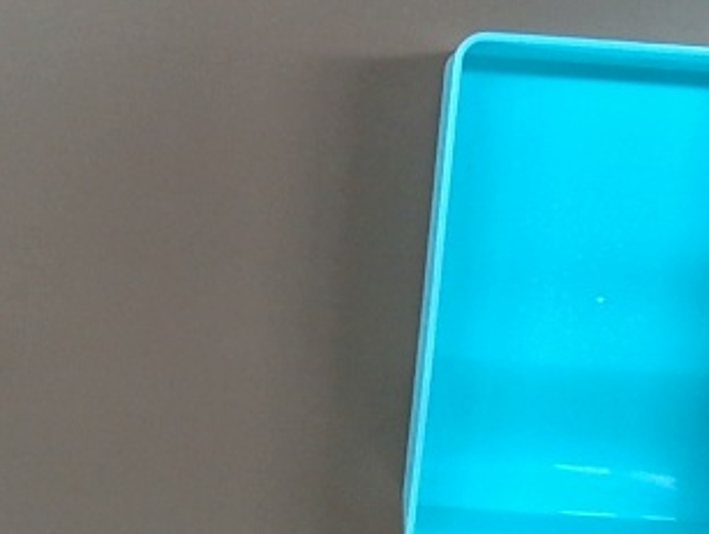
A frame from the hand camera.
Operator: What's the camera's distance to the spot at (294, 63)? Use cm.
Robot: 53.4
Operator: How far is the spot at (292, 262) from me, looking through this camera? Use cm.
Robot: 56.4
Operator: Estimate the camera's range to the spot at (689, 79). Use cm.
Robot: 54.2
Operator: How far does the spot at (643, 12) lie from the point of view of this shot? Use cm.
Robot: 53.4
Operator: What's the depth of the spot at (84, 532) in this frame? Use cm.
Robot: 60.5
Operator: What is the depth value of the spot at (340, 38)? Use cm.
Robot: 53.2
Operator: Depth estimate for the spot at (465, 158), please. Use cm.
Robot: 55.1
